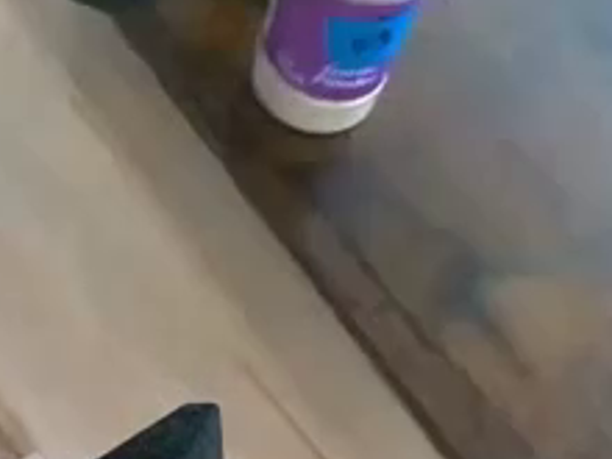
The estimated depth of the purple-white label at [354, 12] from the camera is 272 mm.
Of the point at [552, 79] and the point at [376, 6], the camera is closer to the point at [376, 6].
The camera's distance to the point at [588, 101] comes out to 366 mm.
Seen from the camera, the point at [499, 26] lies at a depth of 376 mm.
Between the point at [552, 79] and the purple-white label at [354, 12], the distance is 129 mm.
